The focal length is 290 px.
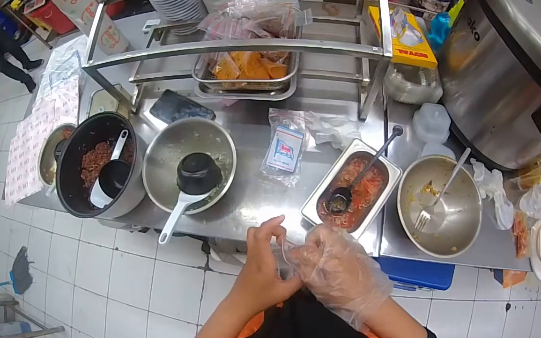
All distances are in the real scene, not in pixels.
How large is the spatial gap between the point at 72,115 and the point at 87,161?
0.241 m

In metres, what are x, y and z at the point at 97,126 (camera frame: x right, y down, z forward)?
(-0.460, -0.131, 0.669)

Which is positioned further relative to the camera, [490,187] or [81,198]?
[81,198]

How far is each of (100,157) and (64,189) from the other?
123 millimetres

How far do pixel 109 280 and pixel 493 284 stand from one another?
2.178m

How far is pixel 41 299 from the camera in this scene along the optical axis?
143.3 cm

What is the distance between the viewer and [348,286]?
0.318 m

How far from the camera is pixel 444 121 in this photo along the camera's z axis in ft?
1.787

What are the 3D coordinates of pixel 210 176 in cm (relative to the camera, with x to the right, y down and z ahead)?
(-12.1, 1.4, 57.5)

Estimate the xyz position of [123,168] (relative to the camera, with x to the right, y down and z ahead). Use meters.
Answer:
(-0.331, -0.010, 0.594)

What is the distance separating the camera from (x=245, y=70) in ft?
1.697

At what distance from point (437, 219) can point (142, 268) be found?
1.447 metres

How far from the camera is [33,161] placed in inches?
27.06

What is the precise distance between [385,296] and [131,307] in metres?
1.531

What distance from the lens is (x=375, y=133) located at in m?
0.607

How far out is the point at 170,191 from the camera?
59.7 centimetres

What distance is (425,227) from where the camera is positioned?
0.524 meters

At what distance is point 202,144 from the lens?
61.0cm

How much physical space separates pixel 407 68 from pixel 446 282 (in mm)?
705
